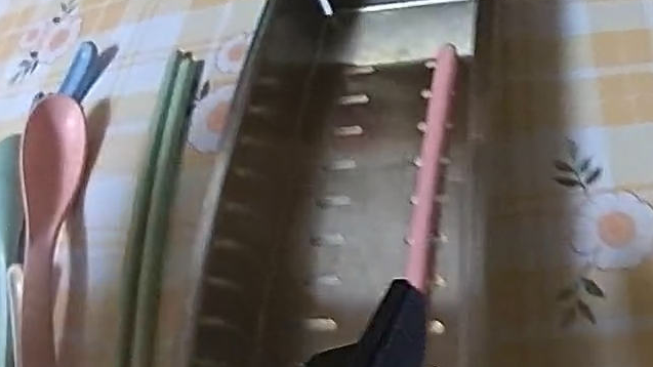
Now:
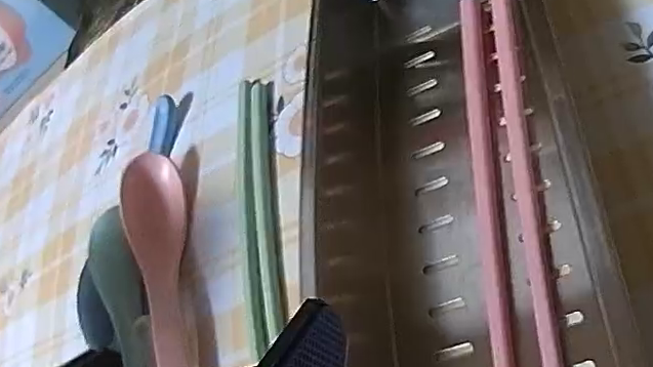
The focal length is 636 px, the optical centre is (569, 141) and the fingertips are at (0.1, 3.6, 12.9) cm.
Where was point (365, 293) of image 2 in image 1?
[237, 323]
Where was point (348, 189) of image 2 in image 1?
[246, 210]
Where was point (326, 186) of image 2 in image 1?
[228, 198]
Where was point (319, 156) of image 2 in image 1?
[230, 163]
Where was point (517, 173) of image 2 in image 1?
[413, 258]
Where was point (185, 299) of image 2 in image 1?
[63, 262]
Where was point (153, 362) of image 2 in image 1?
[15, 317]
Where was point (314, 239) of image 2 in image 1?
[205, 248]
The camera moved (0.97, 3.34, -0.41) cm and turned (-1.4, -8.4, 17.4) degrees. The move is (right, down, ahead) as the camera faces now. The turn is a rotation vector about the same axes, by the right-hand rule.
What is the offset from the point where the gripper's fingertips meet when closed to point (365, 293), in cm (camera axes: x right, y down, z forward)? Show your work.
In image 1: (237, 323)
Lens distortion: too large to triangulate
Depth by eye ≈ 19.8 cm
Right of the camera ≈ -6.7 cm
Down from the camera ≈ 5.0 cm
From the fingertips = (right, down, depth) - fingertips = (-6.7, 5.0, 19.8) - (0.1, 3.6, 12.9) = (-6.8, 1.4, 6.9) cm
Would closing now pinch that exact spot? no
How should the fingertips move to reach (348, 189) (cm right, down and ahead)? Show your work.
In image 1: (246, 210)
Lens distortion: too large to triangulate
Depth by eye ≈ 21.5 cm
Right of the camera ≈ -7.9 cm
Down from the camera ≈ 1.7 cm
From the fingertips = (right, down, depth) - fingertips = (-7.9, 1.7, 21.5) - (0.1, 3.6, 12.9) = (-8.0, -1.9, 8.6) cm
Would closing now pinch that exact spot? no
